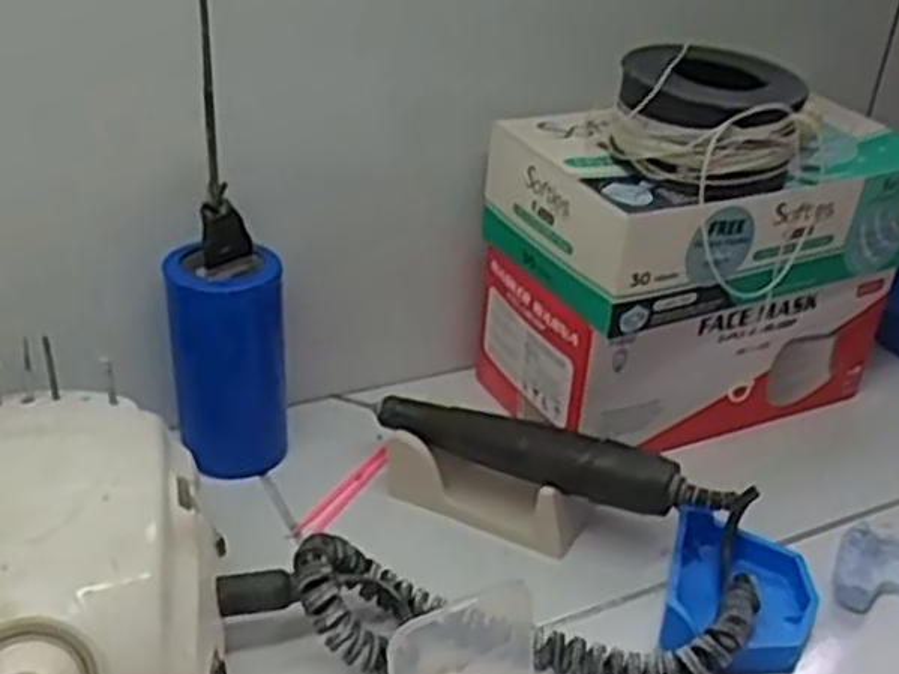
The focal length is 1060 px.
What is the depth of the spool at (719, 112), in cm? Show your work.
Endpoints: (605, 127), (810, 127)
Real size ≈ 9.2 cm
Size in the image = 810 − 605 = 205 px
Distance = focal length × real size / size in the image = 1060 × 9.2 / 205 = 47.6 cm
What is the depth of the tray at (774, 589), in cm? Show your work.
Endpoints: (668, 573), (812, 627)
Real size ≈ 6.6 cm
Size in the image = √((812 − 668)² + (627 − 573)²) = 154 px
Distance = focal length × real size / size in the image = 1060 × 6.6 / 154 = 45.4 cm
